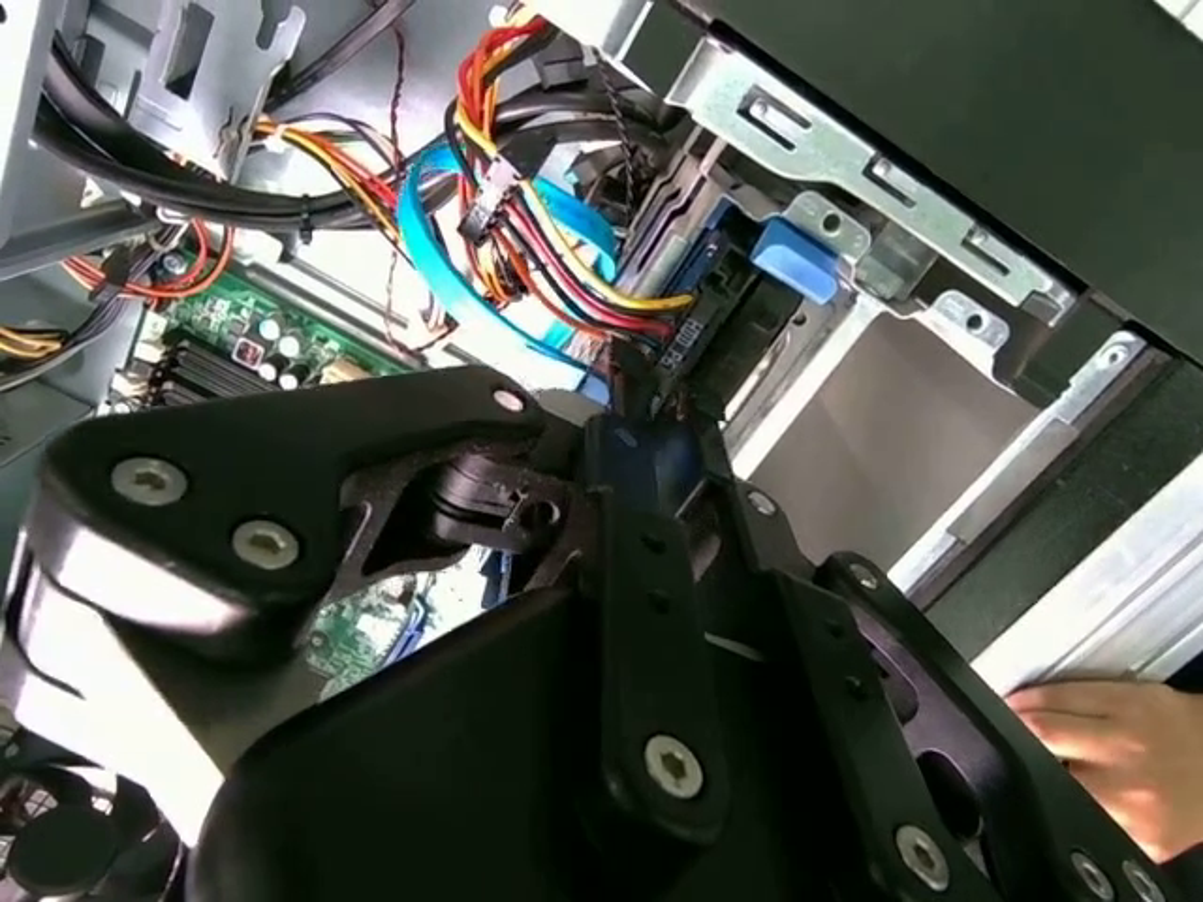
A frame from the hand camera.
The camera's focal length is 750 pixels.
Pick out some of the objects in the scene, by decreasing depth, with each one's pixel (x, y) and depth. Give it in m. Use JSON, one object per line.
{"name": "green circuit board", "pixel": [350, 639], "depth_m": 0.377}
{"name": "green circuit board", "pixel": [241, 320], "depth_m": 0.302}
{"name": "black cable", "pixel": [290, 87], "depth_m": 0.269}
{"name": "metal drive bay bracket", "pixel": [211, 66], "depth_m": 0.222}
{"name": "black cable", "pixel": [534, 102], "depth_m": 0.212}
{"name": "black cable", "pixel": [64, 85], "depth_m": 0.167}
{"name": "metal drive bay bracket", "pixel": [1064, 421], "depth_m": 0.147}
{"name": "multicolored wire bundle", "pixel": [531, 233], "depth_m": 0.141}
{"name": "metal drive bay bracket", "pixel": [724, 91], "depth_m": 0.122}

